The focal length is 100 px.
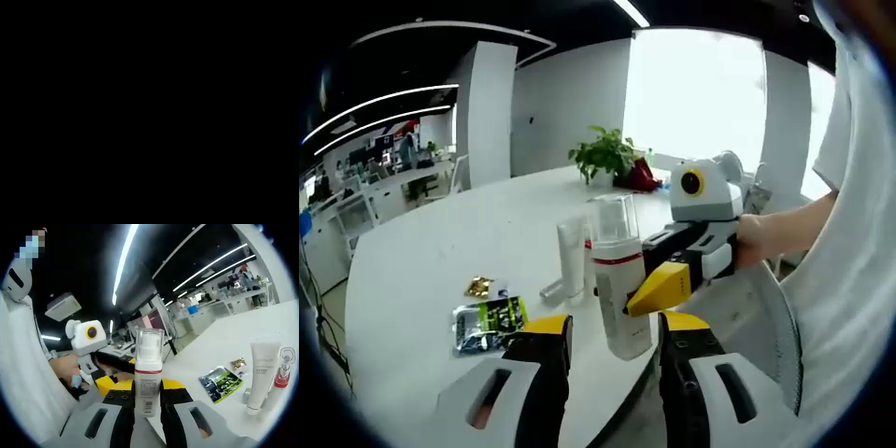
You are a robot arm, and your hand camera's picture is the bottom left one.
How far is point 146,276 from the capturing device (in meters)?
0.526

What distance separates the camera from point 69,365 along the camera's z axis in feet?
0.611

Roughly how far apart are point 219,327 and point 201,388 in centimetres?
67.1

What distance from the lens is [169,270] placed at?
3.227 m

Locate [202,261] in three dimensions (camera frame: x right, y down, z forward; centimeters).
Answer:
(229.1, -315.8, 277.7)

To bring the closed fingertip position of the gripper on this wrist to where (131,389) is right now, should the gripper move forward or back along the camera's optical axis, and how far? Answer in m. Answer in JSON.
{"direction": "back", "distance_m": 0.041}

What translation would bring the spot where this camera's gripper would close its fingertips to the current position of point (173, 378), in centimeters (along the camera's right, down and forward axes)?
(11.5, 14.8, 32.0)

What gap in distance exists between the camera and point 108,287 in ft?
8.283

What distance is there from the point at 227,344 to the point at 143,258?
2.975 m

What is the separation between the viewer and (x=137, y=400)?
9.7 cm

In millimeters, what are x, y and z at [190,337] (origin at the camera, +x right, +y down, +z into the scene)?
(1411, 32, 3091)

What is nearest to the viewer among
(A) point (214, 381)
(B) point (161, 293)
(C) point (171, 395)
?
(C) point (171, 395)

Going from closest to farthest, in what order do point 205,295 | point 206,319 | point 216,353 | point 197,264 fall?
point 216,353
point 206,319
point 197,264
point 205,295

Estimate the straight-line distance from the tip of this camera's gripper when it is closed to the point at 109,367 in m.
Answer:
0.108

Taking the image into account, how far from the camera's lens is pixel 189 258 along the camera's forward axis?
2.606m

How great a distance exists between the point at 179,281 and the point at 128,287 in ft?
14.927

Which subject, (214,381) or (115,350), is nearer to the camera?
(115,350)

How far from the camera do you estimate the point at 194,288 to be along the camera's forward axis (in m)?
4.148

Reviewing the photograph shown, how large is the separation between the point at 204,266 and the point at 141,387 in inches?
201.41

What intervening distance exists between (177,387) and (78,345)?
17.8cm

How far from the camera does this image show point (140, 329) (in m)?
0.094

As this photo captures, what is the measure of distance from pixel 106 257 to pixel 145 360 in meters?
2.435

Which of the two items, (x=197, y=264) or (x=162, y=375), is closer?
(x=162, y=375)

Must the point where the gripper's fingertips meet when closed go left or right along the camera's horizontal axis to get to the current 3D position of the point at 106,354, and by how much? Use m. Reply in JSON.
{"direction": "left", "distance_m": 0.095}

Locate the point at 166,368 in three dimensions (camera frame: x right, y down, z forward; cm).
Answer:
(11.4, 19.5, 57.9)

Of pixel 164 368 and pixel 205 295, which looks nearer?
pixel 164 368

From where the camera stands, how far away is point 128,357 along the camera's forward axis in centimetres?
18.1
